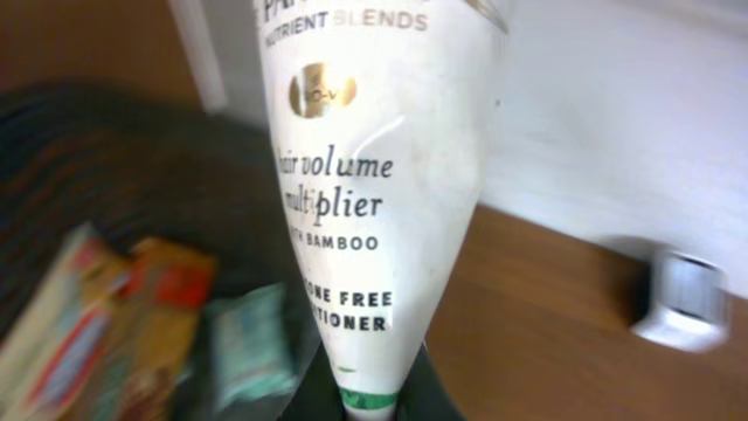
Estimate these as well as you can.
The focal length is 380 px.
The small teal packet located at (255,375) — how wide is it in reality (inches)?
approximately 3.1in
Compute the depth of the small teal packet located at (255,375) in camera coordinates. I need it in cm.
approximately 40.3cm
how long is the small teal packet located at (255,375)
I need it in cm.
approximately 11.3cm
